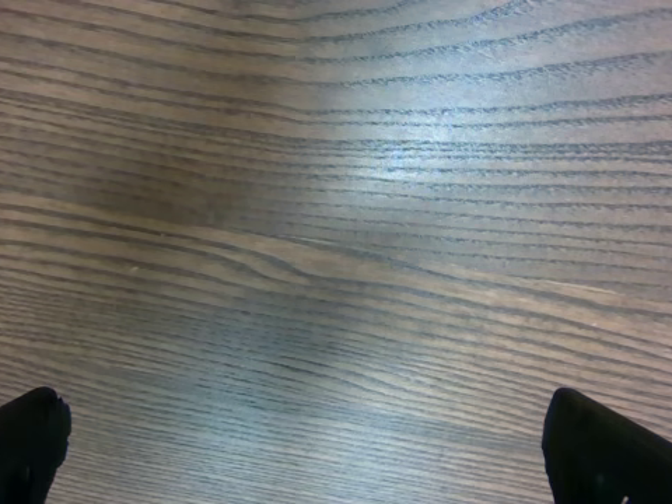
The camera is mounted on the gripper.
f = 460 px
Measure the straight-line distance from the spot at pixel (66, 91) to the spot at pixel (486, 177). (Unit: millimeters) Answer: 167
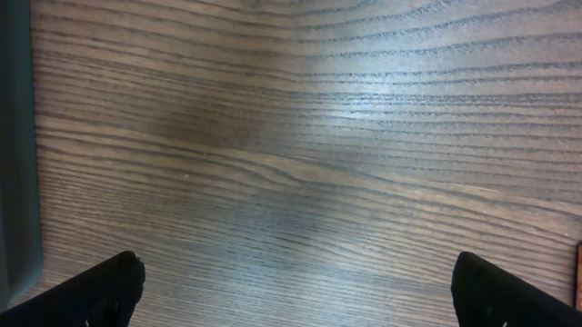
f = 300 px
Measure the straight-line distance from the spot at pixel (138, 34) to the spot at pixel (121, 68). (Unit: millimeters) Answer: 23
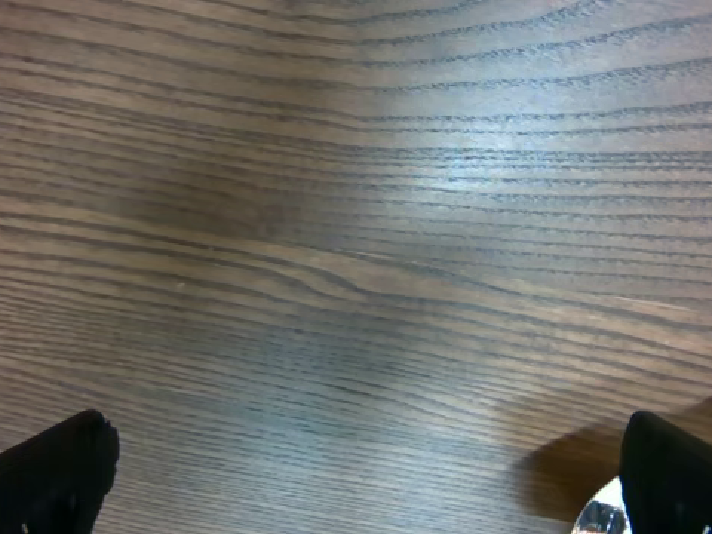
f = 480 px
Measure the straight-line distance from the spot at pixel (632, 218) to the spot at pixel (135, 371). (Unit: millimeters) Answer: 209
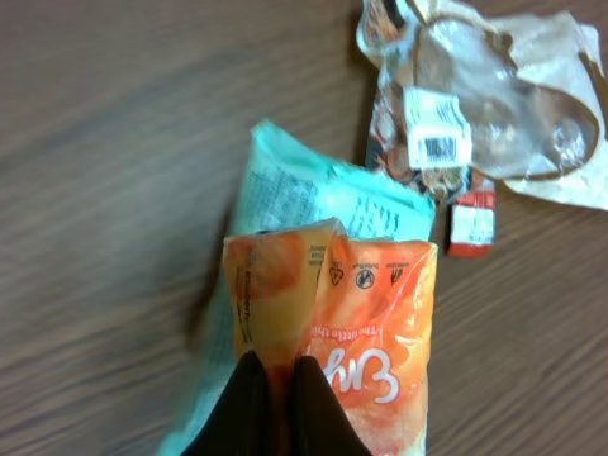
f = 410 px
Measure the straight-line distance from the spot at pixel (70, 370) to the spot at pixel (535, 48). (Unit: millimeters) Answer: 368
